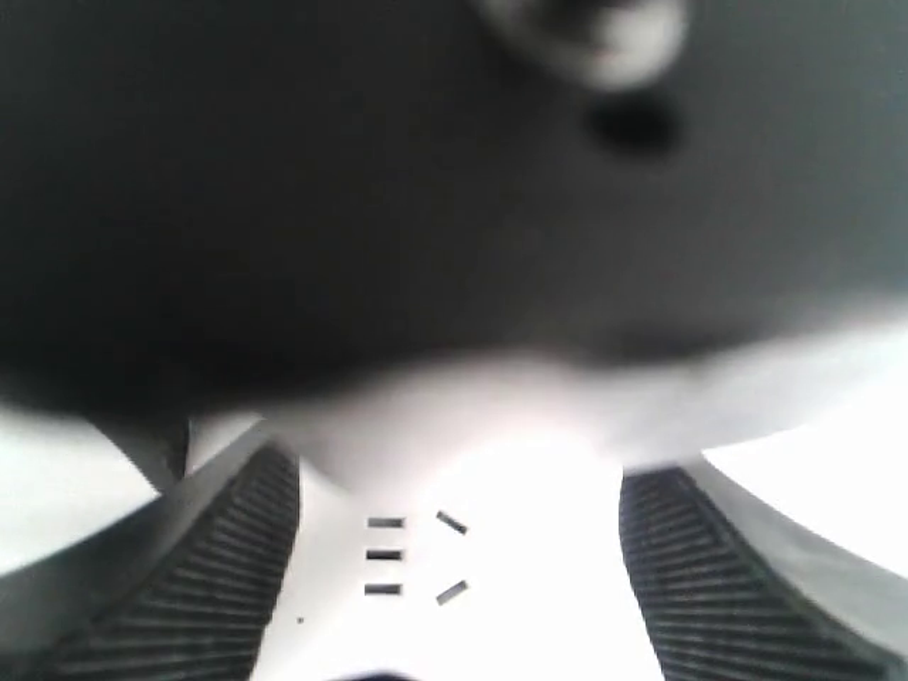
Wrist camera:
(1) Which way is the socket near (410,556), left or right of the gripper jaws?
Solution: left
(2) How far is the socket near (410,556) from where the picture was taken?
Solution: 5.8 inches
